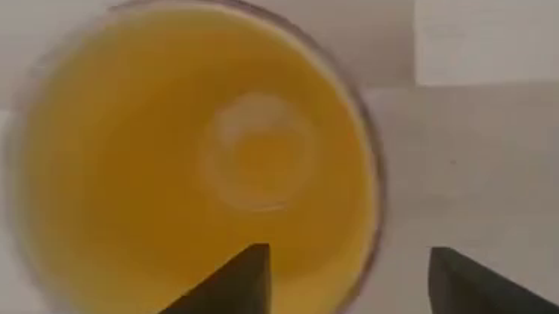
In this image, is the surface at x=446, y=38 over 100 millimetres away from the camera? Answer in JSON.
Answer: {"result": true}
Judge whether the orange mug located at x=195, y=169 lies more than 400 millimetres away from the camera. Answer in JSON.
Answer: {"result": false}
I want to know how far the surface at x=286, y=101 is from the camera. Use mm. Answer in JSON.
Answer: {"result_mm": 191}
